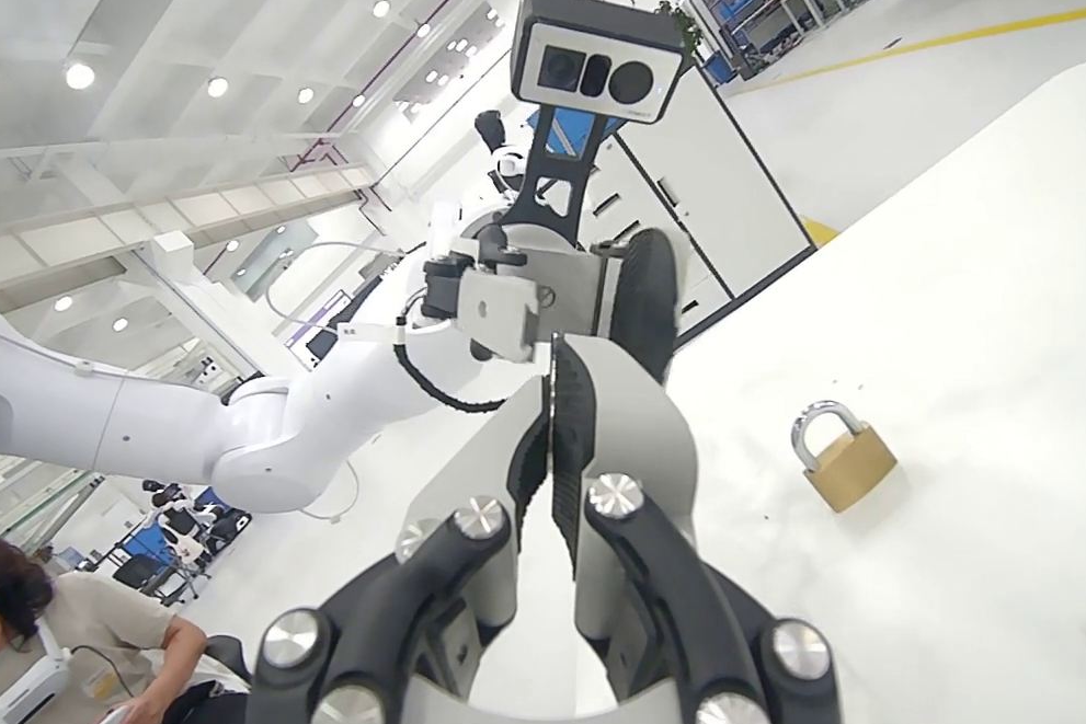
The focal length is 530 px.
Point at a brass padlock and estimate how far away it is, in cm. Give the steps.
Pixel: (858, 460)
Edge pixels: (805, 476), (868, 425)
Span in pixels = √((868 - 805)² + (476 - 425)²) = 81 px
Actual span ≈ 4.3 cm
Depth = focal length · actual span / span in pixels = 530 · 4.3 / 81 = 28.1 cm
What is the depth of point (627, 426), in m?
0.10
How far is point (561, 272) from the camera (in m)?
0.23
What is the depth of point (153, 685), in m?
1.05
